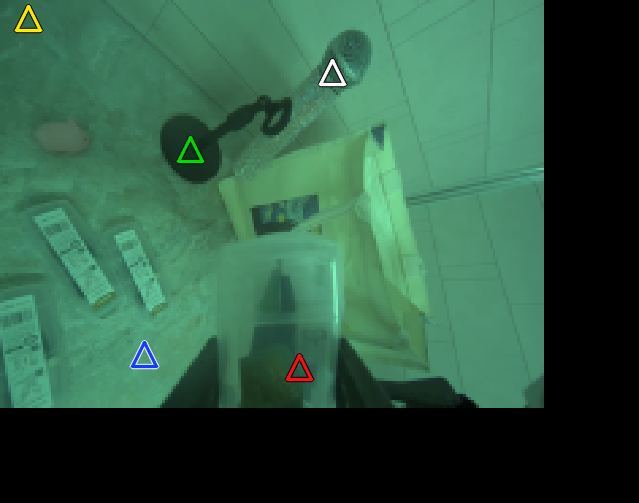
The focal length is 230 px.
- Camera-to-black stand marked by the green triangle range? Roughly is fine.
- 0.40 m
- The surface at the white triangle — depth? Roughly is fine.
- 0.25 m
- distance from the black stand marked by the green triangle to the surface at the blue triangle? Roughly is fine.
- 0.29 m
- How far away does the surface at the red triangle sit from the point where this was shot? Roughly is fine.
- 0.07 m
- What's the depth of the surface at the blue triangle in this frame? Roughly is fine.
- 0.29 m
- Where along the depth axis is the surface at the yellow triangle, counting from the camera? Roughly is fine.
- 0.28 m
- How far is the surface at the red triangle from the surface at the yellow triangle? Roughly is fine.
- 0.44 m
